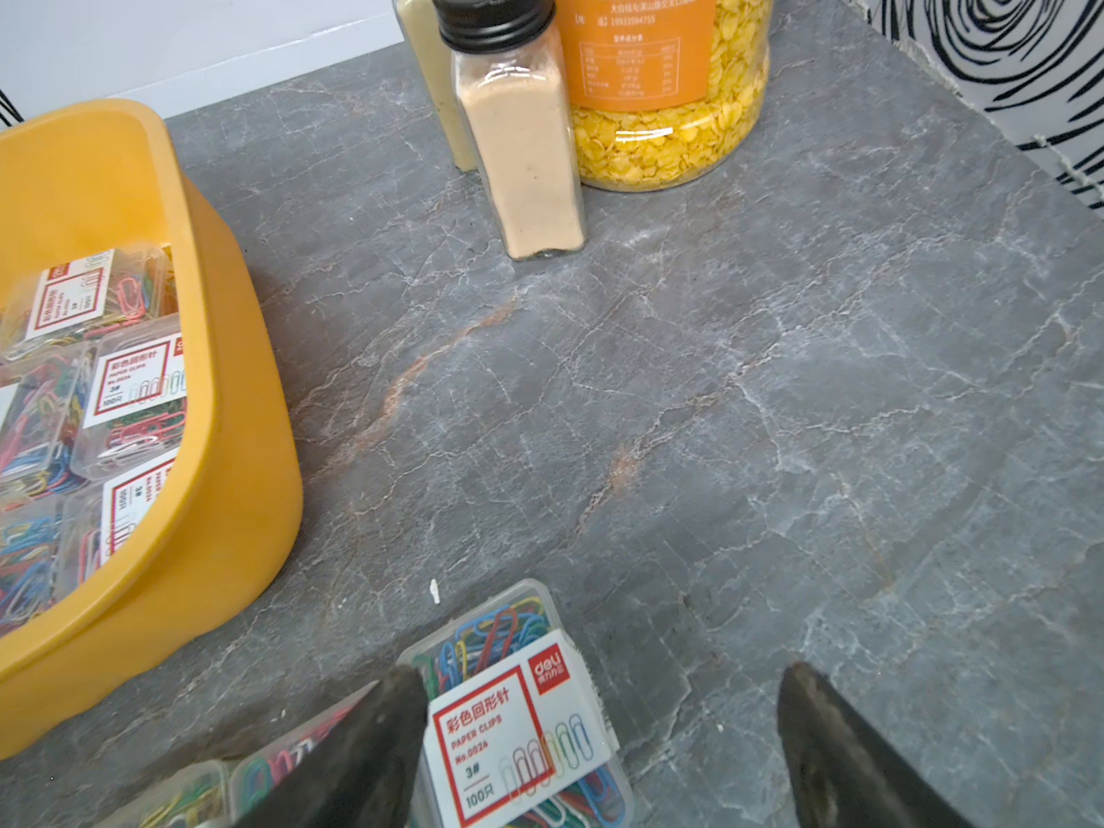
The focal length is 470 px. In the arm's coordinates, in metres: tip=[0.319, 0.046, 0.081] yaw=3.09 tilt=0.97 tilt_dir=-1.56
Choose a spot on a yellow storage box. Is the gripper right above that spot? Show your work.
Yellow storage box: pixel (76, 185)
Spot straight below the gripper: (624, 692)
Offset right in the image ≈ -0.262 m
Offset up in the image ≈ 0.201 m
Image right, in the arm's axes = (cos(yaw), sin(yaw)) = (cos(3.09), sin(3.09)) = (-0.999, 0.052)
Image up, in the arm's axes = (-sin(yaw), cos(yaw)) = (-0.052, -0.999)
Move = offset right · image right + offset up · image up = -0.262 · (-0.999, 0.052) + 0.201 · (-0.052, -0.999) = (0.251, -0.214) m
Goal = tip + move = (0.319, 0.046) + (0.251, -0.214) = (0.570, -0.168) m
Distance to move = √(0.251² + (-0.214)²) = 0.330 m
Lined up (within 0.02 m)? 0.330 ≥ 0.02, so no
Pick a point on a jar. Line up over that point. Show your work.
Jar: pixel (668, 62)
Spot straight below the gripper: (624, 692)
Offset right in the image ≈ 0.027 m
Offset up in the image ≈ 0.220 m
Image right, in the arm's axes = (cos(yaw), sin(yaw)) = (cos(3.09), sin(3.09)) = (-0.999, 0.052)
Image up, in the arm's axes = (-sin(yaw), cos(yaw)) = (-0.052, -0.999)
Move = offset right · image right + offset up · image up = 0.027 · (-0.999, 0.052) + 0.220 · (-0.052, -0.999) = (-0.038, -0.218) m
Goal = tip + move = (0.319, 0.046) + (-0.038, -0.218) = (0.281, -0.172) m
Distance to move = √((-0.038)² + (-0.218)²) = 0.221 m
Lined up to begin with (within 0.02 m)? 0.221 ≥ 0.02, so no
